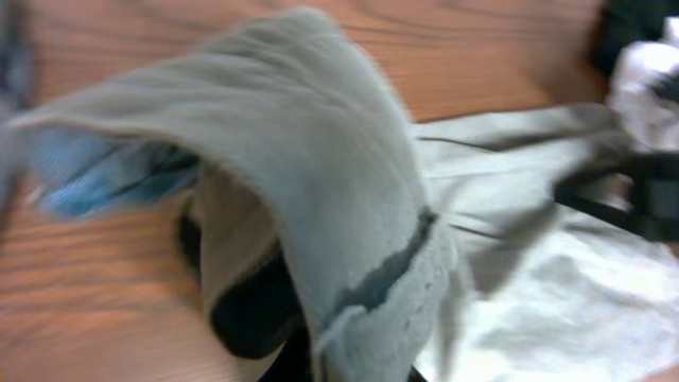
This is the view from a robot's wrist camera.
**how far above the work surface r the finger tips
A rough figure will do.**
17 centimetres

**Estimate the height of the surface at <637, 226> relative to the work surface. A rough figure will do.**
7 centimetres

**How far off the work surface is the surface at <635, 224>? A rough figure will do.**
7 centimetres

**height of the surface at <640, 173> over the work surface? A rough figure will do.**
8 centimetres

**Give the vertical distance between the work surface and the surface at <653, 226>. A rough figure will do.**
8 centimetres

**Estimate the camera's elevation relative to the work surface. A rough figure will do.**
27 centimetres

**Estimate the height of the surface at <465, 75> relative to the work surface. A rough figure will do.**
0 centimetres

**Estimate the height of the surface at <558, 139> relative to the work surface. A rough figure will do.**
0 centimetres

